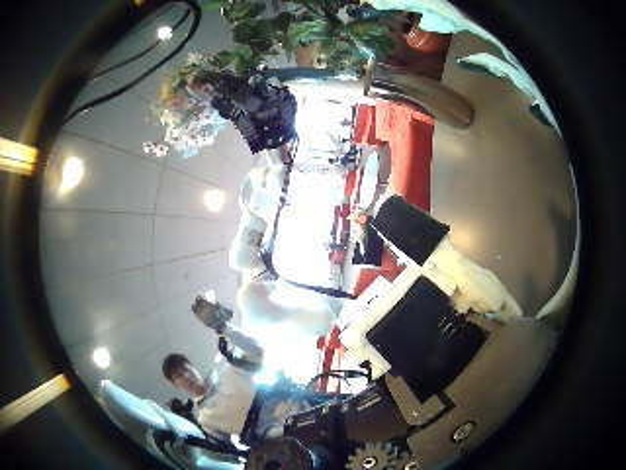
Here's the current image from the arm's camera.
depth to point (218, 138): 1.9 m
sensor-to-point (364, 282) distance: 1.4 m
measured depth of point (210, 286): 2.2 m
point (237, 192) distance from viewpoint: 2.7 m
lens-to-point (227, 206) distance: 2.5 m
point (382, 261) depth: 1.1 m
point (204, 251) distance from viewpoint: 2.1 m
